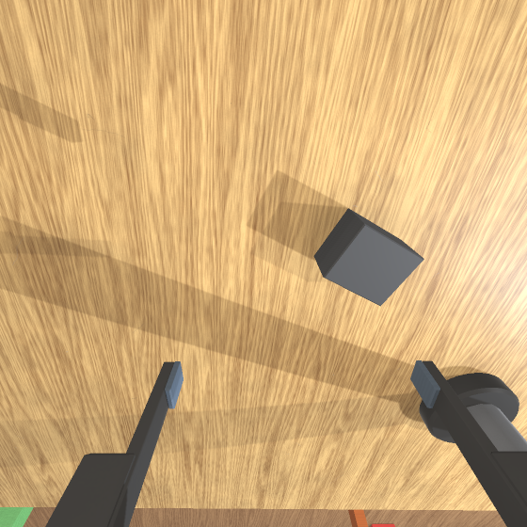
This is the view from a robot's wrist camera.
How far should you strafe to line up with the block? 2.0 inches to the right
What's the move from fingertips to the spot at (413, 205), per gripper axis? 3.6 inches to the right, then 1.7 inches up, then 4.1 inches forward
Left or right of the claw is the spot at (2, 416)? left
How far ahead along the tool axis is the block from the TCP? about 2.8 inches
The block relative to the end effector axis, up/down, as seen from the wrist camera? 0.7 inches up
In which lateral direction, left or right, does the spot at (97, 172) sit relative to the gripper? left
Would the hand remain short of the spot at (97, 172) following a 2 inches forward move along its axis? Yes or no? yes
